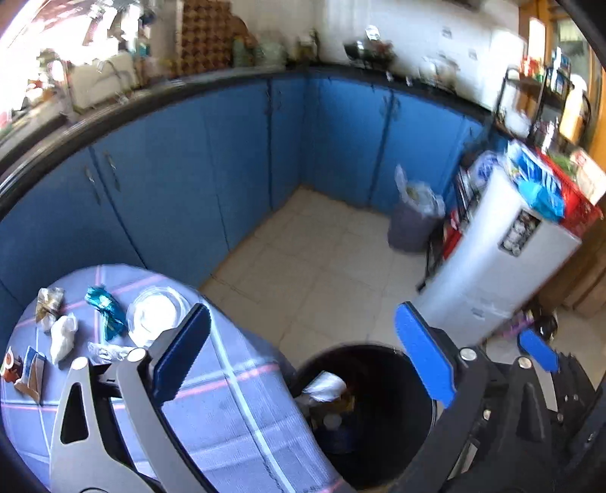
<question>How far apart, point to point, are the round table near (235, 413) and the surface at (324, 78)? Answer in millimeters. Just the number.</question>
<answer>1315</answer>
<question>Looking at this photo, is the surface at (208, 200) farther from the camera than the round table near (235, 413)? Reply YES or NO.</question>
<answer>YES</answer>
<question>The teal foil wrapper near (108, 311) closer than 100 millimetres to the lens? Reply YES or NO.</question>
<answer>NO</answer>
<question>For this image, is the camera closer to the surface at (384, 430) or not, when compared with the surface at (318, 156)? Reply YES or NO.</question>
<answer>YES</answer>
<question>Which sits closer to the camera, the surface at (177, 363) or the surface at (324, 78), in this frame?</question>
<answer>surface at (177, 363)</answer>
